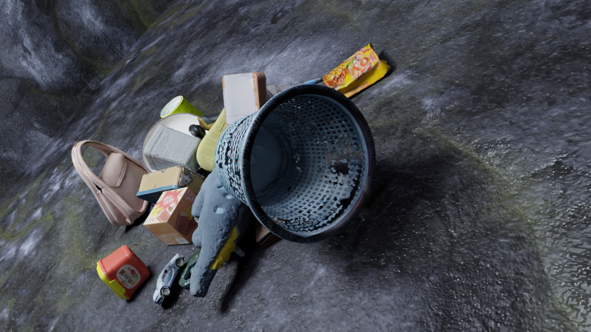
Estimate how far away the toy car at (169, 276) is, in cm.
98.9
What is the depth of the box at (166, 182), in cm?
120.8
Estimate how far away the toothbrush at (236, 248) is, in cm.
98.0
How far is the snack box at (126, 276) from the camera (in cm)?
108.4
